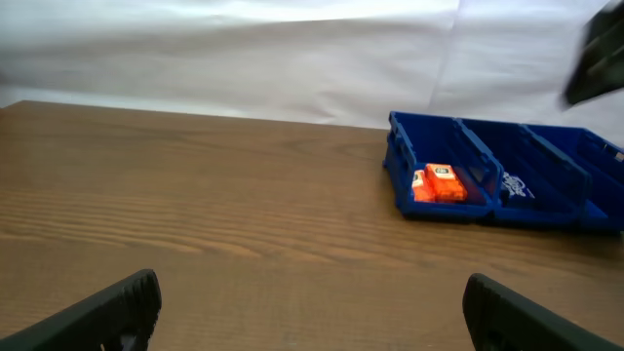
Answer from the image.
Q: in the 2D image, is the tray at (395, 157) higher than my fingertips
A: Yes.
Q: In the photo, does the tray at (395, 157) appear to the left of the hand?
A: No.
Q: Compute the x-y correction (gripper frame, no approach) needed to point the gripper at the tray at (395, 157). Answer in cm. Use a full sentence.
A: The in-plane displacement from the gripper axis to the tray at (395, 157) amounts to 10 centimeters to the right and 10 centimeters down.
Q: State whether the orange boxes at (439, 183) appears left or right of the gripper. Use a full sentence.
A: Compared with the jaws, the orange boxes at (439, 183) is off to the right.
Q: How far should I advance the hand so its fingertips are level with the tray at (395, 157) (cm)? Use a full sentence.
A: In the gripper's forward direction, the gap from the tips to the tray at (395, 157) measures 34 centimeters.
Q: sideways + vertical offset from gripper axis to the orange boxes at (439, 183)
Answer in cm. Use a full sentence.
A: The in-plane displacement from the gripper axis to the orange boxes at (439, 183) amounts to 15 centimeters to the right and 11 centimeters down.
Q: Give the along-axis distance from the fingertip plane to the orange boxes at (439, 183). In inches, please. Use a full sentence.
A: Along the tool axis, the orange boxes at (439, 183) sits beyond the tool tip by 11 inches.
